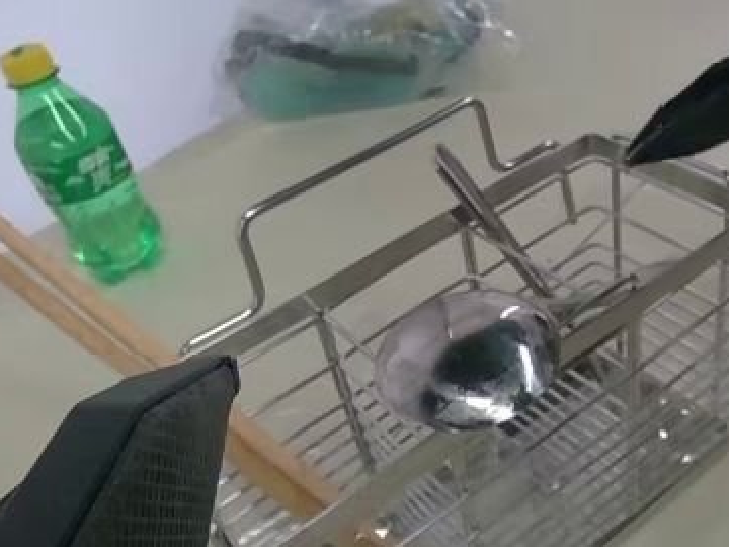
Input: Quick one: point (312, 319) nearer the lens than point (308, 59)?
(A) No
(B) Yes
Output: (B) Yes
Input: In this image, which is closer: point (290, 426) or point (302, 112)?
(A) point (302, 112)
(B) point (290, 426)
Output: (B) point (290, 426)
Input: Need depth of point (306, 313) from the camera.
(A) 0.268m
(B) 0.149m
Output: (A) 0.268m
